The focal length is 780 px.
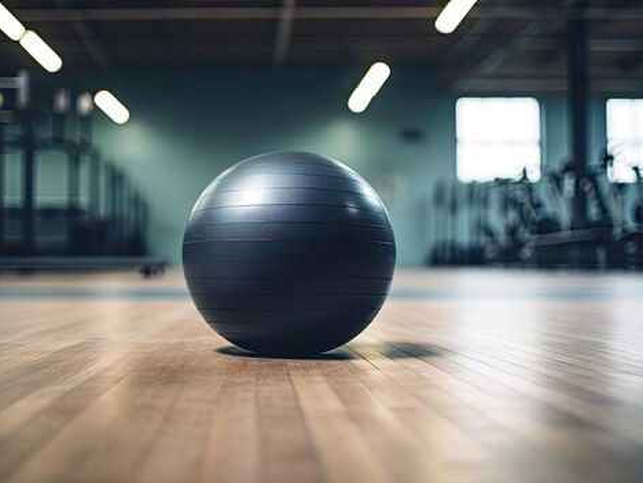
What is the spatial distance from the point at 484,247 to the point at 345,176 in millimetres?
12431

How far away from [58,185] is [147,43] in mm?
2938

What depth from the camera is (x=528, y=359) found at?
169 centimetres

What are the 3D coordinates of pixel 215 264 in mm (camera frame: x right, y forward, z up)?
(-226, 1648, -50)

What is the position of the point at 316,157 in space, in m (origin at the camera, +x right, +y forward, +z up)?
(-0.01, 1.73, 0.19)

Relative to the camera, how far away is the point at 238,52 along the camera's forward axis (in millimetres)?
13132

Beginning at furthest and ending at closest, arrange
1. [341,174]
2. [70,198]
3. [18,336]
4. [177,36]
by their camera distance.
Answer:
[177,36], [70,198], [18,336], [341,174]

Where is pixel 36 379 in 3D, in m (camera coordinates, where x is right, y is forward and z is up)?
(-0.50, 1.36, -0.24)

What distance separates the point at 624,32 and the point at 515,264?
3.94 meters

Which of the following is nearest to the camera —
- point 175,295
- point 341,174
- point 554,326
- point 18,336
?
point 341,174

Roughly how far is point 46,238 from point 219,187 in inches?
479

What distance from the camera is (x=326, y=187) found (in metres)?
1.65

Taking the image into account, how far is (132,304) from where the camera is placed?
12.1 feet

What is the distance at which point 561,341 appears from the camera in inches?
80.8

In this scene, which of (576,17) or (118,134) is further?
(118,134)

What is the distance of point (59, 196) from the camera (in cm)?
1317

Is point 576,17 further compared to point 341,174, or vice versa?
point 576,17

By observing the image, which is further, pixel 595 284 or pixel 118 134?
pixel 118 134

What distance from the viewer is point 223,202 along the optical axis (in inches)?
66.0

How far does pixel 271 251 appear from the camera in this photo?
159cm

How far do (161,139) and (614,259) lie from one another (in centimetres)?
803

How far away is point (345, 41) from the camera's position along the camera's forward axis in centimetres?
1238

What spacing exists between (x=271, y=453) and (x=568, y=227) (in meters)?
11.2
